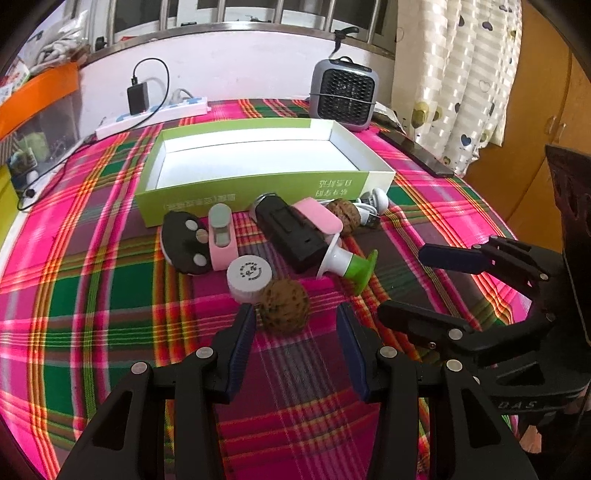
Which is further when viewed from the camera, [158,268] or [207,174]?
[207,174]

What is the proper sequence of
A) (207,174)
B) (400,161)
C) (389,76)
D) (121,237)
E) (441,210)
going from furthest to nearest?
(389,76) → (400,161) → (441,210) → (207,174) → (121,237)

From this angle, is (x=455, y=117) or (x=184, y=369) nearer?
(x=184, y=369)

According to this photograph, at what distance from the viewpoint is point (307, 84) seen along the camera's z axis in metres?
0.50

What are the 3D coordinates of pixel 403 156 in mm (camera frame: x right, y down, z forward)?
(196, -172, 354)

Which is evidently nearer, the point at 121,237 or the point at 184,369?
the point at 184,369

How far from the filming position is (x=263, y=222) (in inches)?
7.30

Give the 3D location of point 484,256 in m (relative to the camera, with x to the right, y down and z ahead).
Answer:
(0.159, 0.005, 0.144)

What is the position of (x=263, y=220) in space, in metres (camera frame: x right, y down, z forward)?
(-0.027, -0.025, 0.186)

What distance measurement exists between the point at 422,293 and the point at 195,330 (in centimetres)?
18.3

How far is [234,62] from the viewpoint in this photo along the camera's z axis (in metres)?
0.39

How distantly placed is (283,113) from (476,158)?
0.89 meters

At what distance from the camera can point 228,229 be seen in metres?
0.16

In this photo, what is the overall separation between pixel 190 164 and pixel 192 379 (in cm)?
23.9

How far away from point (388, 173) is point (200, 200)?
0.639ft

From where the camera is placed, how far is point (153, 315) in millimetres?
129

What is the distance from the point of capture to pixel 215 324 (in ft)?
0.44

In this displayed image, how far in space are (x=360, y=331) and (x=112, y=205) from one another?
10.29 inches

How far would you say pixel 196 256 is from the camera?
152 millimetres

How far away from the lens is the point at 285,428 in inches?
3.93

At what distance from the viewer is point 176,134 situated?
235 millimetres

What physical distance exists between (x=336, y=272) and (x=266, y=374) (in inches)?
3.36

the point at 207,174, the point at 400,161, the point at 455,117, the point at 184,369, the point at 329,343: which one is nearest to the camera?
the point at 184,369
